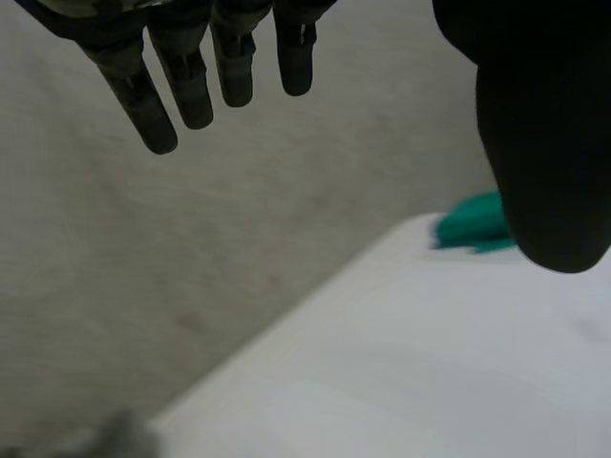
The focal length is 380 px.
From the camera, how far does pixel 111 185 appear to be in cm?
59.6

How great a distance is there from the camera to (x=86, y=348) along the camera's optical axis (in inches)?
21.82

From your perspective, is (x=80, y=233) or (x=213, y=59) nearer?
(x=80, y=233)

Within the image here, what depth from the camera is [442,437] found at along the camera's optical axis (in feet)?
1.07

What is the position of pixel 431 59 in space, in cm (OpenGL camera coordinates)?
(38.8, 53.5, -115.2)

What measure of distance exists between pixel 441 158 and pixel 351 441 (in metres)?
0.95

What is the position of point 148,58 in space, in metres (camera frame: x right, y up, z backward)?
(-0.273, 0.301, -0.643)

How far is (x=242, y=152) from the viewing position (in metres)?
0.74

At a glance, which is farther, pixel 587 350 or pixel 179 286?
pixel 179 286

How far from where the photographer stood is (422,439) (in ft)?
1.10

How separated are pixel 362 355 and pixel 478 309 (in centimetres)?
16.1

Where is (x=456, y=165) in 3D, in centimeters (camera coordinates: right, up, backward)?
(47.3, 21.0, -117.6)

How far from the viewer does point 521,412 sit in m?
0.31

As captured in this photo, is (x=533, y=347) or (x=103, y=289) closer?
(x=533, y=347)

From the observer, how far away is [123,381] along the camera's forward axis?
57.9 cm

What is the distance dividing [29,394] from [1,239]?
21.6 centimetres

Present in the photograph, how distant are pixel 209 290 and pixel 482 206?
50.1 centimetres

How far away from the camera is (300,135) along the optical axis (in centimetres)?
82.6

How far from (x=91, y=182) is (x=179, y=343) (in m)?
0.30

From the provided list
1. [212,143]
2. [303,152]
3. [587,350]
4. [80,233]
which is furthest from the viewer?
[303,152]

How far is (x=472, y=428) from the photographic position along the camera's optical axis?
1.053 ft

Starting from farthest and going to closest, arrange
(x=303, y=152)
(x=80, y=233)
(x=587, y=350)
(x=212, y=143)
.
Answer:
(x=303, y=152), (x=212, y=143), (x=80, y=233), (x=587, y=350)

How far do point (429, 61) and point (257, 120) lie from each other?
26.54 inches
